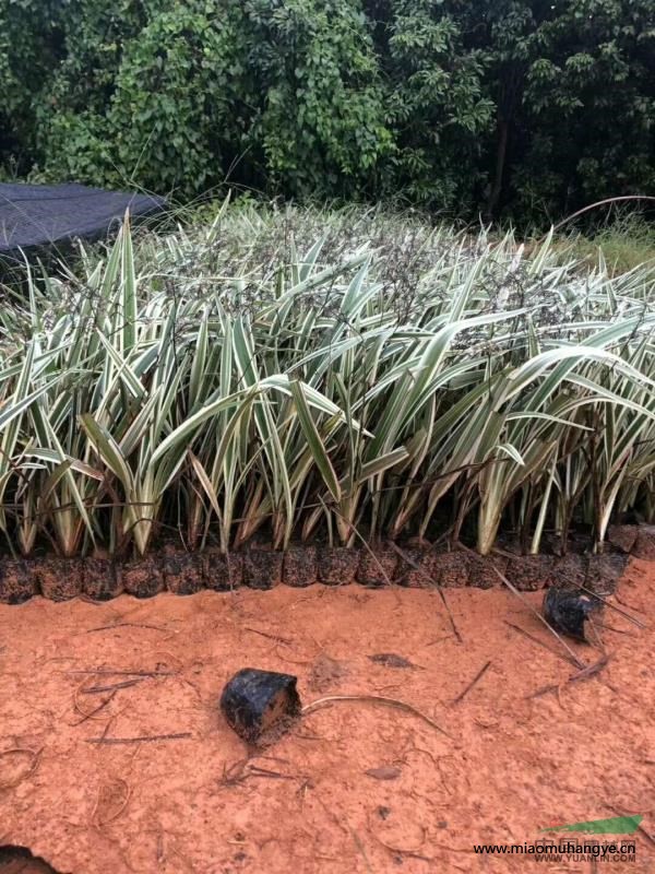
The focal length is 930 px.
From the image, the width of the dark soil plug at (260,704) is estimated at 86 millimeters.
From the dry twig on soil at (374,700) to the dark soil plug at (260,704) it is 152 millimeters.
